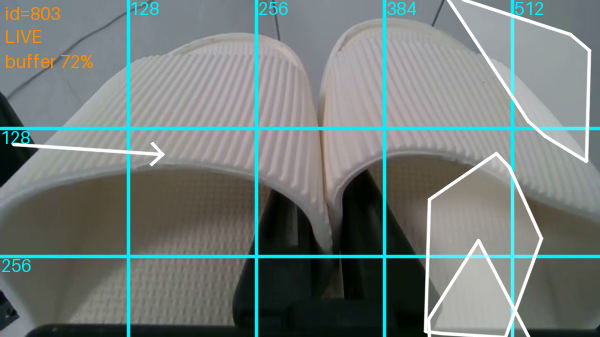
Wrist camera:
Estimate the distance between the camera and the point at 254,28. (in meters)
1.072

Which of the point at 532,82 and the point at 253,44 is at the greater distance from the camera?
point at 532,82

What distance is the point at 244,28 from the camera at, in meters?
1.079

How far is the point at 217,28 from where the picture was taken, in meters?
1.096

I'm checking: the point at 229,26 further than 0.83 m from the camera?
yes

